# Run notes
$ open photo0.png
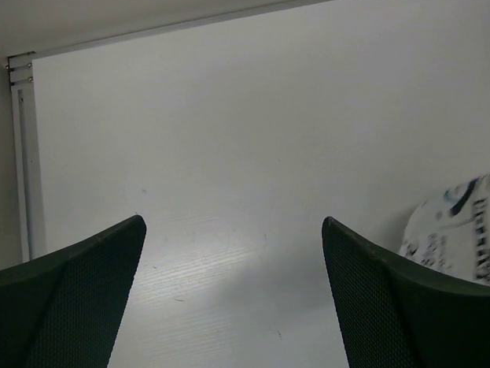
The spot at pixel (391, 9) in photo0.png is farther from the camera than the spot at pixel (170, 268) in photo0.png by 0.121 metres.
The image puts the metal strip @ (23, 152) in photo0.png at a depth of 0.483 metres.
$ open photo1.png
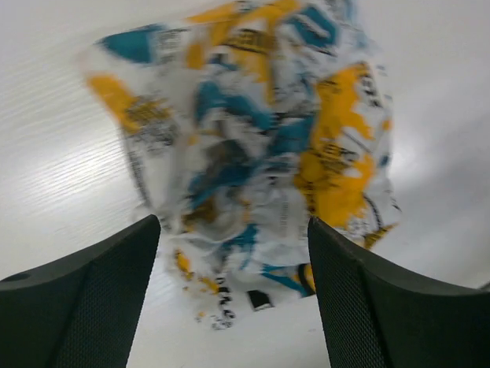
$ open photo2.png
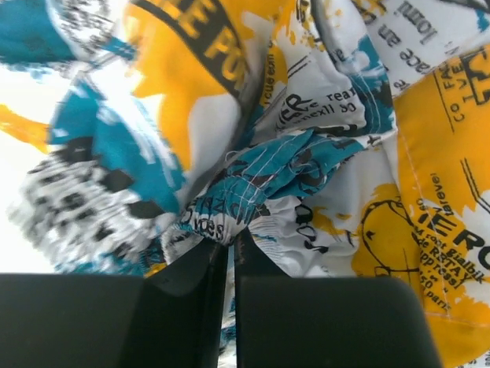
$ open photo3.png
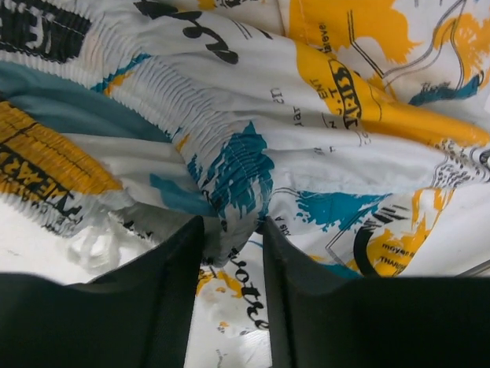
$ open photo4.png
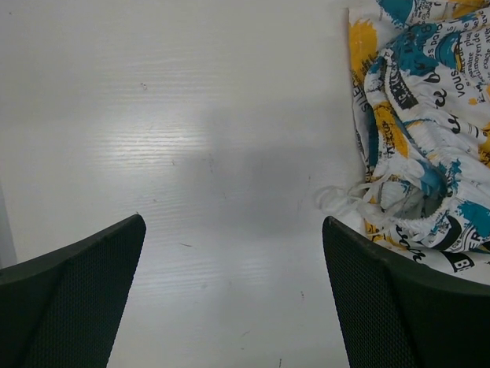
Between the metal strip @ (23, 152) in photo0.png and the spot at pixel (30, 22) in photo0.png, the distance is 0.207 metres.
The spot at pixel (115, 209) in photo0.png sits 0.461 metres from the camera.
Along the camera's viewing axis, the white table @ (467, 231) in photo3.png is 0.315 metres out.
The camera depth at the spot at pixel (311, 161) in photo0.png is 0.484 metres.
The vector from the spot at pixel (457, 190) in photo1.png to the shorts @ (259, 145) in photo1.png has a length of 0.293 metres.
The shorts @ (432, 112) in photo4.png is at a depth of 0.292 metres.
